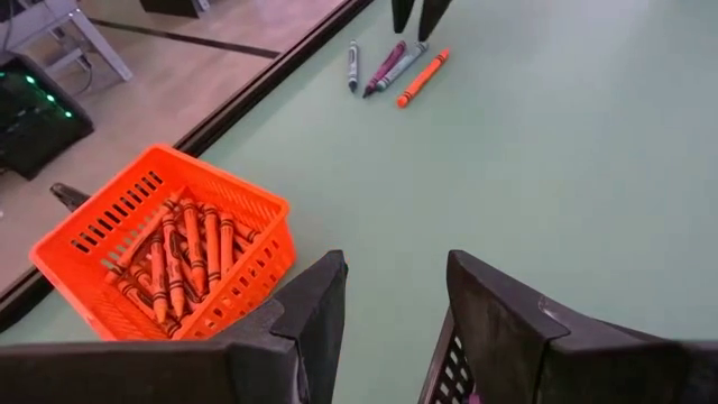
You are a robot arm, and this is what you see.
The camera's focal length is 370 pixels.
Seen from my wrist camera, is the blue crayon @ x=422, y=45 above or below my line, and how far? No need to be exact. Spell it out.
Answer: Eight centimetres up.
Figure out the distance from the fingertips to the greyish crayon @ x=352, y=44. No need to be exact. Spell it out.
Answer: Thirty-three centimetres.
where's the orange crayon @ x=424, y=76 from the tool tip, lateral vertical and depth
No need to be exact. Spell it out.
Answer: Four centimetres right, five centimetres up, twenty-four centimetres forward.
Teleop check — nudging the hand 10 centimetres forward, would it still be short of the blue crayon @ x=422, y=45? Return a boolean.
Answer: True
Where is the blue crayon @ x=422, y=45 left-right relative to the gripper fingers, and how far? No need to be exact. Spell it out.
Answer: Five centimetres right.
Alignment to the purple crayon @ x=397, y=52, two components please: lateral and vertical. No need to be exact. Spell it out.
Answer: Two centimetres right, eight centimetres up.
